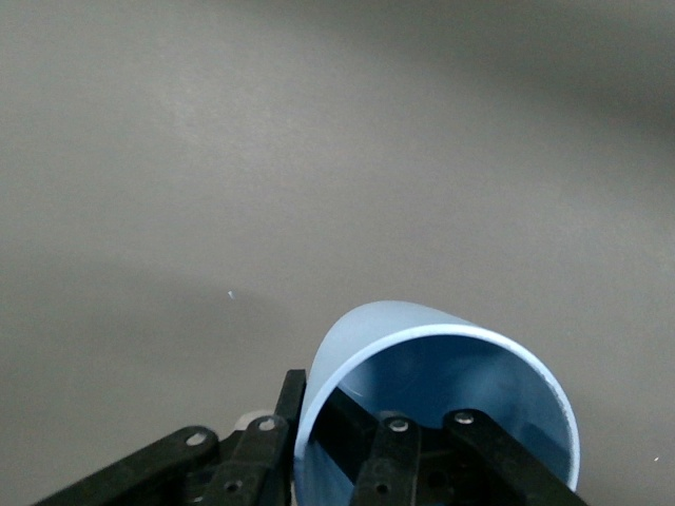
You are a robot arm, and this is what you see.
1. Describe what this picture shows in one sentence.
A black gripper holds a light blue, cup-like container by its wall, above a plain greyish surface.
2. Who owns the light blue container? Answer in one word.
Unknown
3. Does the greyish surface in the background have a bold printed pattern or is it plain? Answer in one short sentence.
It is plain, with only a few tiny pale specks.
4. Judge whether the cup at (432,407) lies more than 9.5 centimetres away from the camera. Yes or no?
Yes.
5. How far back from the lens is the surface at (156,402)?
The distance between the lens and the surface at (156,402) is 41.8 centimetres.
